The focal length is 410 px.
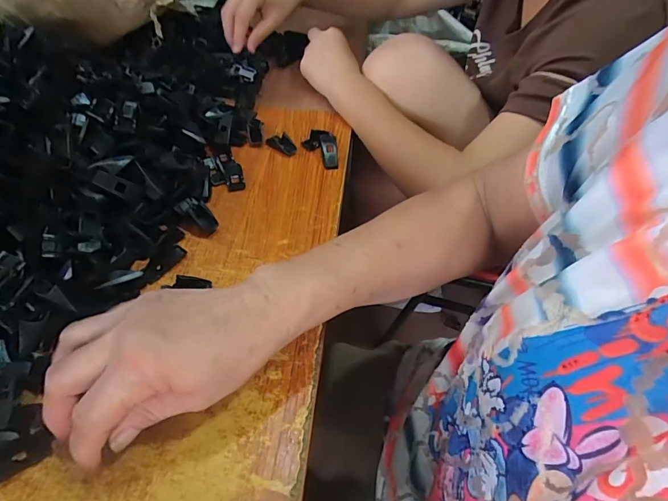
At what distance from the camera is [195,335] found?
0.228m

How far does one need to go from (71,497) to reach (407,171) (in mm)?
417

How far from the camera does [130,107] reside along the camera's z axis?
0.430m

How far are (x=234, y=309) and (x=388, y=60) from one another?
1.345 ft

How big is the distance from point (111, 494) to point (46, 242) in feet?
0.652

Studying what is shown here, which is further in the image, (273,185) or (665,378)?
(273,185)

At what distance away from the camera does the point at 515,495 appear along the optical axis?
0.660 ft

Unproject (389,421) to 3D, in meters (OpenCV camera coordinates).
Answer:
(0.058, 0.180, 0.430)

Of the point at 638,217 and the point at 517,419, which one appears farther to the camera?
the point at 517,419

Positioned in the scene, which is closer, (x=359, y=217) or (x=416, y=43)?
(x=416, y=43)

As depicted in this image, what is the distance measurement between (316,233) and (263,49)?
42.3 centimetres

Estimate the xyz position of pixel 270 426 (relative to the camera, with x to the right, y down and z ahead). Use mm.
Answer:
(-43, 119, 277)

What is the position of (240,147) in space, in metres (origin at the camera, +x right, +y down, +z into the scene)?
(-0.112, -0.124, 0.492)

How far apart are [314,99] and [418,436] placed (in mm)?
439

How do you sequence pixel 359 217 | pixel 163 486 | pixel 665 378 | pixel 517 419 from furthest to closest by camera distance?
pixel 359 217 > pixel 163 486 > pixel 517 419 > pixel 665 378

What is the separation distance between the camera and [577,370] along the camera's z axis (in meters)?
0.186

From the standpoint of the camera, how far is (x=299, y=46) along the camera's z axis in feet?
2.299

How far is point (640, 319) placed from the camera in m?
0.165

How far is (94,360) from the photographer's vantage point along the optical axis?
229 millimetres

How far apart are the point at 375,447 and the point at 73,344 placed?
0.313 m

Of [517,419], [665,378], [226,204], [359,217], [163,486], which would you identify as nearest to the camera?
[665,378]

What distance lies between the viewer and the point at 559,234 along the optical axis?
8.53 inches

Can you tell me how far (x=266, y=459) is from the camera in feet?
0.863
